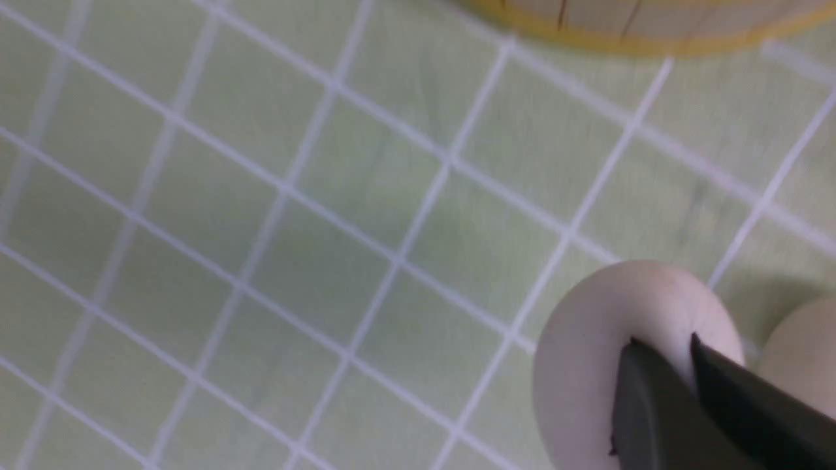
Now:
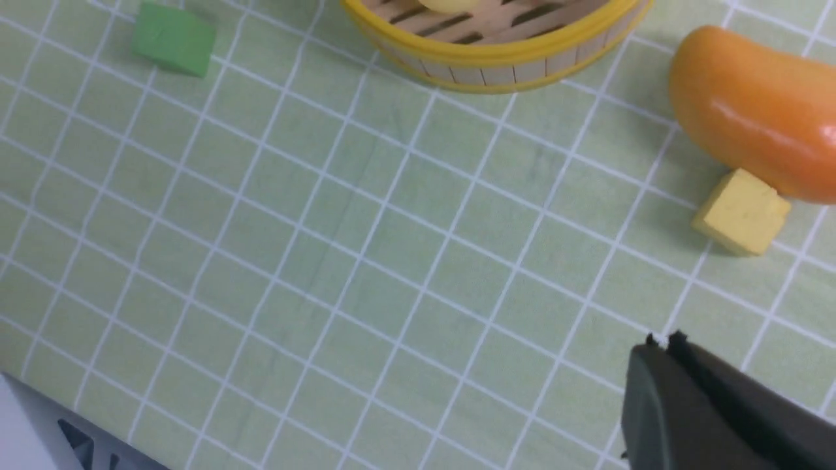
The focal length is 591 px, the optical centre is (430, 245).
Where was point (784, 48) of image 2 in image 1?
out of view
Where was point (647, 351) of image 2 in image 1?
on the gripper
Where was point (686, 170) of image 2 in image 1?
out of view
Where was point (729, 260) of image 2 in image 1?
out of view
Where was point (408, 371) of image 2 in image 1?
out of view
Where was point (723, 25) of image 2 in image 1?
out of view
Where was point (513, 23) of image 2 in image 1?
out of view
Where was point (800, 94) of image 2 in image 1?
out of view
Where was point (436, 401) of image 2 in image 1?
out of view
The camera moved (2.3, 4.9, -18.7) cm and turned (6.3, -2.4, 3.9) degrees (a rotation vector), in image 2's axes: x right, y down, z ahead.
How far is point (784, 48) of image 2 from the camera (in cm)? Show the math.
In image 1: out of view, so can't triangulate
Estimated depth ≈ 35.0 cm
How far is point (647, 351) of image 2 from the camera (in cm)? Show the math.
In image 1: it moves with the camera, so can't triangulate
Estimated depth ≈ 10.5 cm
